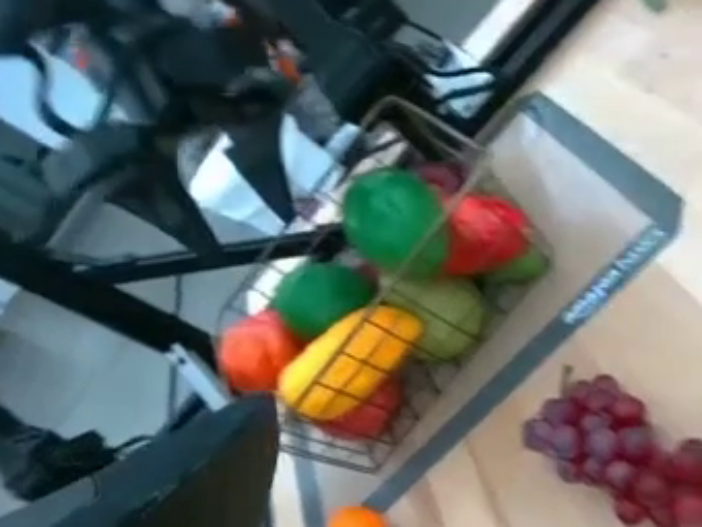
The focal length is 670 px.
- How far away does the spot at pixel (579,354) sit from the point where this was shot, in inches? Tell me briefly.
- The depth is 17.6 inches.
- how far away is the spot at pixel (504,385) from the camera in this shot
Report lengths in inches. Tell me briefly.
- Maybe 19.3 inches.
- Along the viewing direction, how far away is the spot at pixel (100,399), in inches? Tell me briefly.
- Somewhere near 154.5 inches.
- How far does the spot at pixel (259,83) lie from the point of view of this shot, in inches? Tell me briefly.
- The depth is 18.5 inches.
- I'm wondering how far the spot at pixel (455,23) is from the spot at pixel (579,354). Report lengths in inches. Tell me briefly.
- It comes to 108.9 inches.
